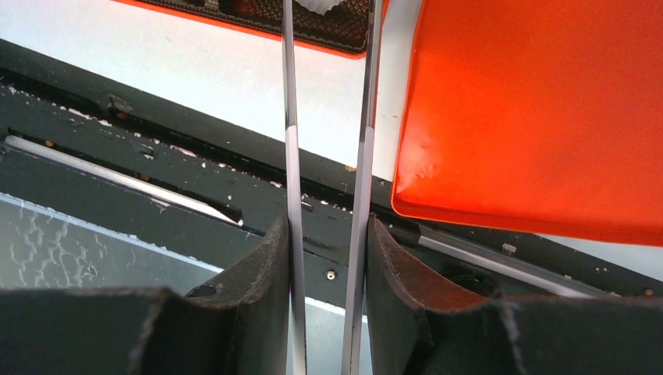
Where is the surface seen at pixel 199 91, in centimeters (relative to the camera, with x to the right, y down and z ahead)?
(-11.3, -8.1, 28.2)

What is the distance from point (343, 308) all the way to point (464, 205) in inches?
6.71

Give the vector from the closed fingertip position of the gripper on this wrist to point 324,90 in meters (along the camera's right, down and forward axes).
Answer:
(-0.007, -0.096, 0.123)

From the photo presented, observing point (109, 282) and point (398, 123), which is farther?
point (109, 282)

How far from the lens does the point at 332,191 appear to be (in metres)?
0.317

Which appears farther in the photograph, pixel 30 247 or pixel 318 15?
pixel 30 247

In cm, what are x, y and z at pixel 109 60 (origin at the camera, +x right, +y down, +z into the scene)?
(-18.7, -10.6, 27.8)

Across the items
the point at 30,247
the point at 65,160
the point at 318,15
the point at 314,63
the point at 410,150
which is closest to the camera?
the point at 318,15

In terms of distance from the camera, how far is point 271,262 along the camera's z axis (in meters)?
0.094

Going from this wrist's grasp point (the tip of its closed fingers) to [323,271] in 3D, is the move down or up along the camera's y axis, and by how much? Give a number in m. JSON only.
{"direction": "down", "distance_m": 0.069}

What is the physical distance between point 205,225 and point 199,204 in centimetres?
2.3

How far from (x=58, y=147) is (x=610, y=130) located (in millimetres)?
486

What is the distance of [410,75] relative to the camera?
10.12 inches

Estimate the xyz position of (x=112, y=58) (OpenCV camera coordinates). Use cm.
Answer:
(-18.4, -10.7, 27.7)

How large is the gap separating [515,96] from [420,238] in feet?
0.488

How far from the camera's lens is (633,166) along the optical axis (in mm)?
277

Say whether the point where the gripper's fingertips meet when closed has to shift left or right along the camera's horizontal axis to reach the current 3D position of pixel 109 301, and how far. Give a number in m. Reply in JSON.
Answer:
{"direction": "left", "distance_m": 0.021}

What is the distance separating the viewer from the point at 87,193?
0.331 metres

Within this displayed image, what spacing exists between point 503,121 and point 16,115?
42.8 centimetres

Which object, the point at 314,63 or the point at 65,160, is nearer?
the point at 314,63

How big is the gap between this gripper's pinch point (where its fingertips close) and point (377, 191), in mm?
170

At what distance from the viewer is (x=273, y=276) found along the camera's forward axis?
8.8 centimetres

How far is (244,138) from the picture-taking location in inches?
12.00

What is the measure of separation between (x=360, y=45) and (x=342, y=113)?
0.060 m

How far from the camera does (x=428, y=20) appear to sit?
243 mm

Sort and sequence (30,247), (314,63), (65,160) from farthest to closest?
(30,247), (65,160), (314,63)

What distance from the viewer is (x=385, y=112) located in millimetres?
277
